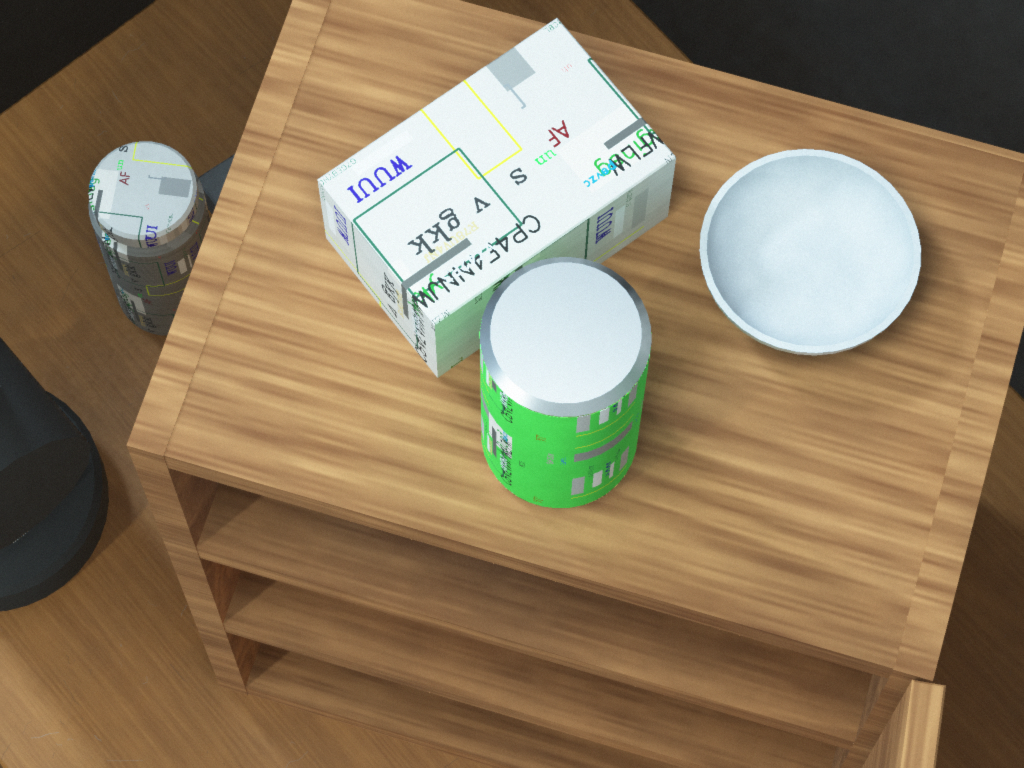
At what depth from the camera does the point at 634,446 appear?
1.133 meters

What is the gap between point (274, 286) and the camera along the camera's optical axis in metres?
1.184

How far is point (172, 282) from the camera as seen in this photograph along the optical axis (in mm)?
1544

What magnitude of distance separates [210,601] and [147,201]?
248 mm

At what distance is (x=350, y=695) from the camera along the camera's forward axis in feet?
5.020

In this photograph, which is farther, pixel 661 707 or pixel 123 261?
pixel 123 261

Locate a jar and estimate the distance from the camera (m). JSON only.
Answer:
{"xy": [148, 228], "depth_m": 1.489}

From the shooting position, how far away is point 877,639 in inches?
44.51

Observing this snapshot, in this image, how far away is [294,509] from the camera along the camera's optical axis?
128.9 centimetres

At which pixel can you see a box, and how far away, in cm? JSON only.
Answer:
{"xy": [495, 190], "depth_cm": 113.2}

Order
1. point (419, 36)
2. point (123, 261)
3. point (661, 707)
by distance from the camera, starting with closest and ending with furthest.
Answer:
point (419, 36), point (661, 707), point (123, 261)

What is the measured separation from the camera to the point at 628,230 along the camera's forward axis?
1176 mm

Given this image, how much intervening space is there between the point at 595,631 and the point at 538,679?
13.6 cm

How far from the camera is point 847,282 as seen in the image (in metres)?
1.182

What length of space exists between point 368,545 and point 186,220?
29.2 centimetres

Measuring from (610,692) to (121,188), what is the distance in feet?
1.271

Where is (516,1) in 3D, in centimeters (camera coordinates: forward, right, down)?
(170.2, 0.3, -23.8)

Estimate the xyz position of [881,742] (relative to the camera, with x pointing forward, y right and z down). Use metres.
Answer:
(1.209, 0.163, 0.158)
